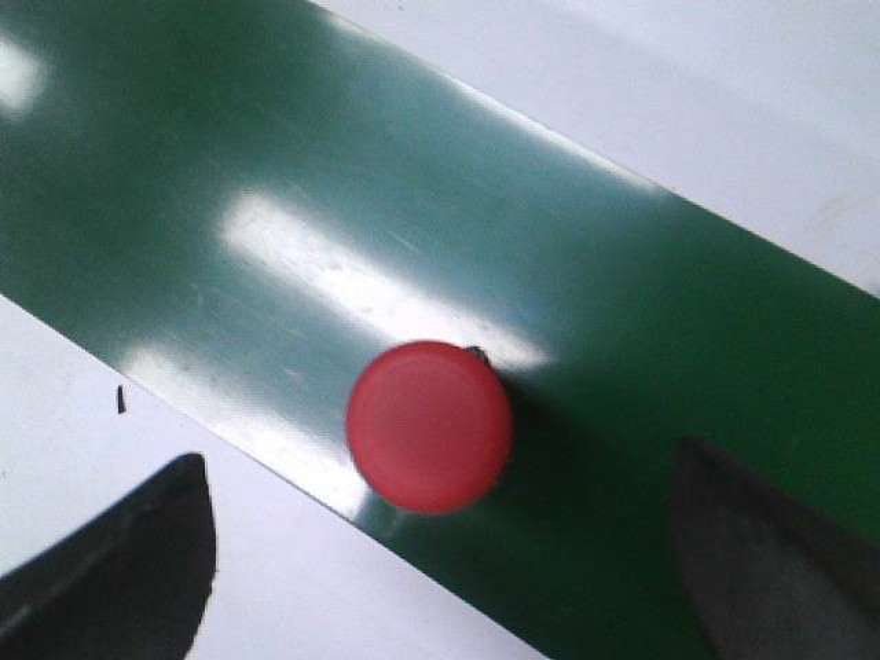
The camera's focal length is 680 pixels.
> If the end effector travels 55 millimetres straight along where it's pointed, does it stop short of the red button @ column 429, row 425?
no
